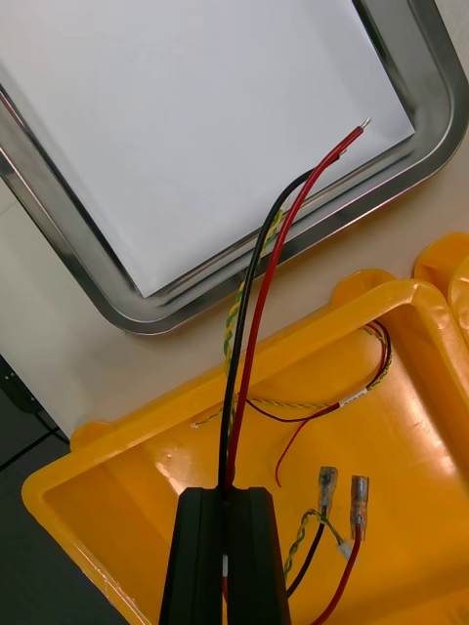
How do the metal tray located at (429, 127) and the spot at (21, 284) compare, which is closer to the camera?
the metal tray located at (429, 127)

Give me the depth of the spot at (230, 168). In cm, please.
25.5 cm, roughly.

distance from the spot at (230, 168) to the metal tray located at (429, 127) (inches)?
Estimated: 4.9 in.

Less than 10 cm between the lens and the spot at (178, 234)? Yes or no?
No.

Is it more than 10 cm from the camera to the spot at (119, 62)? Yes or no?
Yes.

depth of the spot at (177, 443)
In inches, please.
I'd say 12.7 in.

